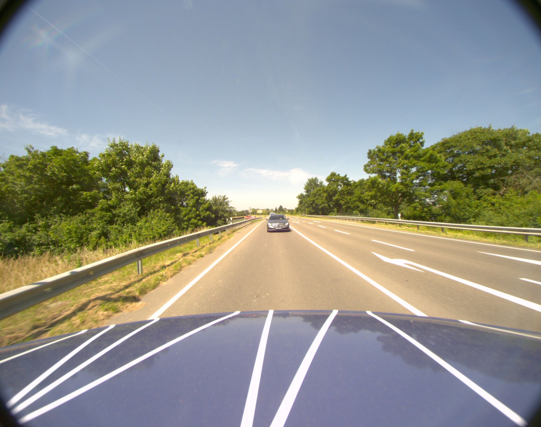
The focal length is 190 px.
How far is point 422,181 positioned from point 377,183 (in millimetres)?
3606

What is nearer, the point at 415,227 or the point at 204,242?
the point at 204,242

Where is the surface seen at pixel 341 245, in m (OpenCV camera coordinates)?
(3.33, 1.45, 9.08)

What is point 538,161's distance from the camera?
704 inches

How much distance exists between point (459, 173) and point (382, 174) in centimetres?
620

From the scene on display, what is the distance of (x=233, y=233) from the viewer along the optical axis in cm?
1561

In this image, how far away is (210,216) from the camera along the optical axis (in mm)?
29108

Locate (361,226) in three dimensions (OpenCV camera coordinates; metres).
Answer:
(9.36, 1.10, 19.85)

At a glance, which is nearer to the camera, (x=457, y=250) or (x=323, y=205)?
(x=457, y=250)

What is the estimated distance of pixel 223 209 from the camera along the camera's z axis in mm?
33760

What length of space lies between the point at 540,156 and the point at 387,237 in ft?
54.0

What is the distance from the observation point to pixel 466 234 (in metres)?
12.2

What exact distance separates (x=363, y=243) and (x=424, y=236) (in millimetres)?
5023

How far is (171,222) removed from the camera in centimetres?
1511

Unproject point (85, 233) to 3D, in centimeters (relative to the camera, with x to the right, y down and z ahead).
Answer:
(-1042, 102, 1064)

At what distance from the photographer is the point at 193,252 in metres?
8.31

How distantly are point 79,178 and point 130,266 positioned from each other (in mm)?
12608

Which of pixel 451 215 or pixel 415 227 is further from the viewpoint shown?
pixel 415 227

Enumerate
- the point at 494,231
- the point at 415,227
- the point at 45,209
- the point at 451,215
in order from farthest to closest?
1. the point at 415,227
2. the point at 451,215
3. the point at 45,209
4. the point at 494,231

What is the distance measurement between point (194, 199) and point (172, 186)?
13357 mm

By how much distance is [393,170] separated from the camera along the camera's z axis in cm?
2271

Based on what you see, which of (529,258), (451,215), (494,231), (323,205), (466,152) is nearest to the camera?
(529,258)

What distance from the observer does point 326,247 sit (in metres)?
8.92
